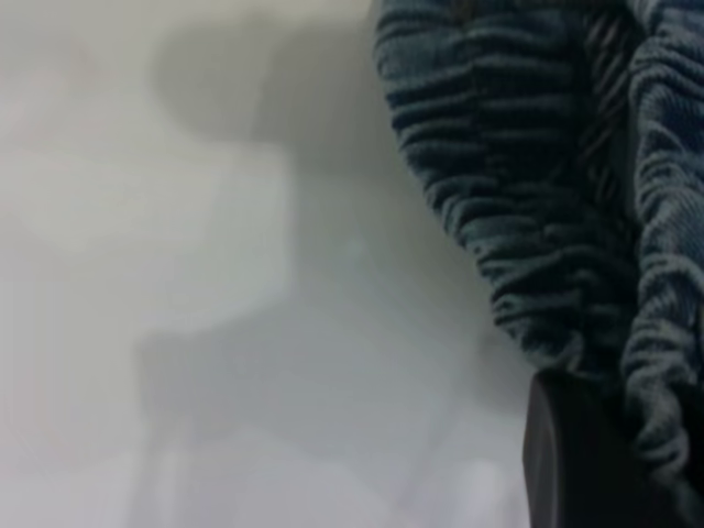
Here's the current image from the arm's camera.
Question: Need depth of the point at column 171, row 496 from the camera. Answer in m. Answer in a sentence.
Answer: Measured from the camera, the point at column 171, row 496 is 0.200 m away.

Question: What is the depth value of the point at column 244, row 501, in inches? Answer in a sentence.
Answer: The distance from the camera to the point at column 244, row 501 is 8.0 in.

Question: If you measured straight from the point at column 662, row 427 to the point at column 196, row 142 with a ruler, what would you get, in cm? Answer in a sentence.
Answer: The estimated distance from the point at column 196, row 142 to the point at column 662, row 427 is 13.3 cm.

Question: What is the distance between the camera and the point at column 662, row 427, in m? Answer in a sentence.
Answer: Relative to the camera, the point at column 662, row 427 sits at a depth of 0.107 m.

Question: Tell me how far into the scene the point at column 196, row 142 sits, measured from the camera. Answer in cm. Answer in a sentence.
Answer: Looking through the camera, the point at column 196, row 142 is about 18.2 cm away.

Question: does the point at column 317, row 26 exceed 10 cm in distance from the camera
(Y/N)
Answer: Y.

